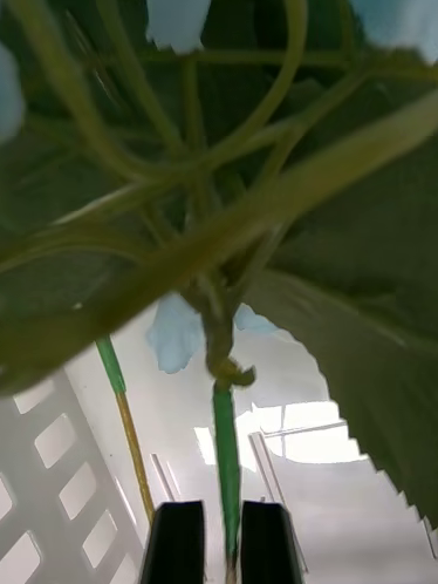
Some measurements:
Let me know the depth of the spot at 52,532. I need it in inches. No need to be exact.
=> The camera is 7 inches from the spot at 52,532.
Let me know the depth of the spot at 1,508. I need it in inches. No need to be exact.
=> The camera is 6 inches from the spot at 1,508.
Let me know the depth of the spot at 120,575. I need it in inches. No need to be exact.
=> The camera is 8 inches from the spot at 120,575.
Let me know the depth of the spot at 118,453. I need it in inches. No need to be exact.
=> The camera is 8 inches from the spot at 118,453.
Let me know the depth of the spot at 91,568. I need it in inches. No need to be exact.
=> The camera is 8 inches from the spot at 91,568.
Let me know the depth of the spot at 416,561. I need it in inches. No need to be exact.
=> The camera is 8 inches from the spot at 416,561.
